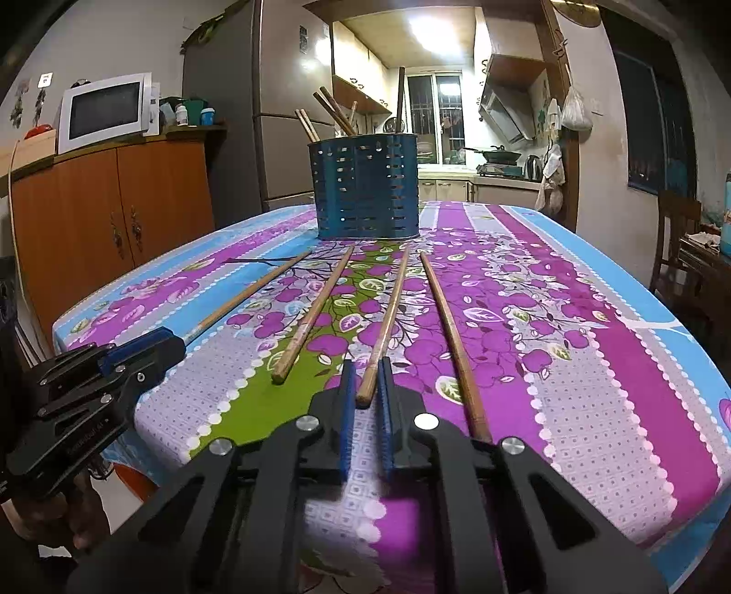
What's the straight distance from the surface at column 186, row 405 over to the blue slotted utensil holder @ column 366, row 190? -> The distance separating the surface at column 186, row 405 and the blue slotted utensil holder @ column 366, row 190 is roughly 12.2 in.
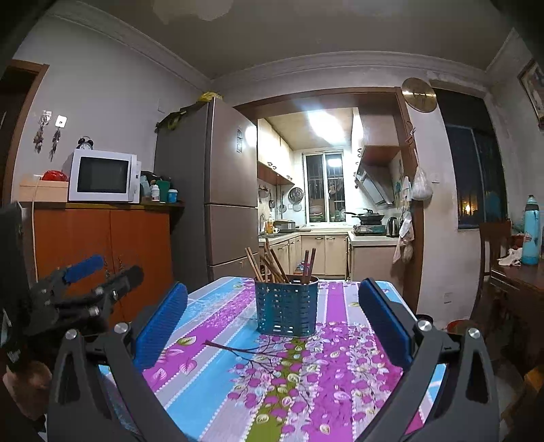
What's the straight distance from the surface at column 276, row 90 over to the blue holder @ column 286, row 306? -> The distance separating the surface at column 276, row 90 and the blue holder @ column 286, row 306 is roughly 74.3 in.
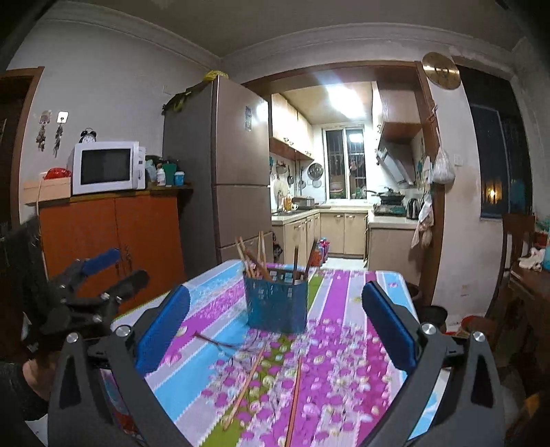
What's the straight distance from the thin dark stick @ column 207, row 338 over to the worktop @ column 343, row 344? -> The distance separating the thin dark stick @ column 207, row 338 and the worktop @ column 343, row 344 is roughly 12.1 in.
